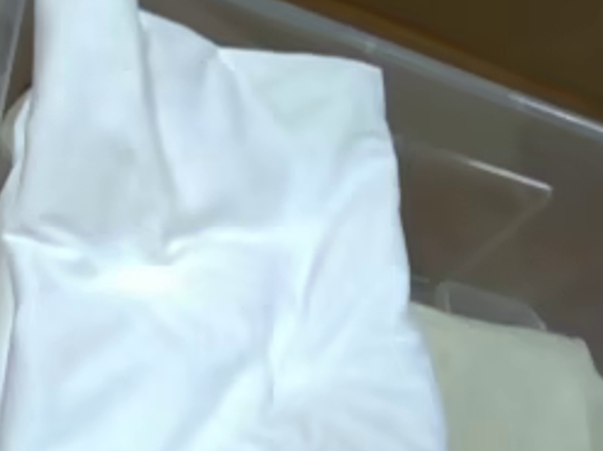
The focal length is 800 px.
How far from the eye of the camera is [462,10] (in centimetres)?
62.3

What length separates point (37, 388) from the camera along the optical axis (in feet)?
0.673

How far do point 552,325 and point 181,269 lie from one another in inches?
12.87

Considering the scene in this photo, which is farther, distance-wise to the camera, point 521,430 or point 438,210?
point 438,210

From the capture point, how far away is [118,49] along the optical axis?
255mm

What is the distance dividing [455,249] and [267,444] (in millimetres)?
256

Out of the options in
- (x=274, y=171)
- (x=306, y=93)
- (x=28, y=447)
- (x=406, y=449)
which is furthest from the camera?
(x=306, y=93)

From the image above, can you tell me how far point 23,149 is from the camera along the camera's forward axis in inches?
9.19

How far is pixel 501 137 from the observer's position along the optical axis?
0.396 meters

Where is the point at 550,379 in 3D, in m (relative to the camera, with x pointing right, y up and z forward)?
(0.114, -0.073, 0.403)

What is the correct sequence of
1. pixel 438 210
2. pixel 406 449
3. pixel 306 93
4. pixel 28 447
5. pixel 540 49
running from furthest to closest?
pixel 540 49
pixel 438 210
pixel 306 93
pixel 406 449
pixel 28 447

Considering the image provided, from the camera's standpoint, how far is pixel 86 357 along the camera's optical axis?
0.215m

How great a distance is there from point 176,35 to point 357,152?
0.286 ft

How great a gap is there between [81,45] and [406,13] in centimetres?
40.9

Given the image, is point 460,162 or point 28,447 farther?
point 460,162

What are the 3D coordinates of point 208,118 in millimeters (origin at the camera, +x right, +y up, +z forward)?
(-34, 38, 286)

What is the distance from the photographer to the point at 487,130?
1.283 feet

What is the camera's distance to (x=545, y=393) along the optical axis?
39.5cm

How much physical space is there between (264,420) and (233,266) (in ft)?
0.174

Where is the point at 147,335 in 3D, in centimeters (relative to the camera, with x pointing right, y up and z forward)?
(-4.5, -3.2, 22.9)

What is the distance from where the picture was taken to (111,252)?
0.763 ft

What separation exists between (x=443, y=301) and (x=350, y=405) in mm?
248

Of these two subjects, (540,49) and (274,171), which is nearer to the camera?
(274,171)
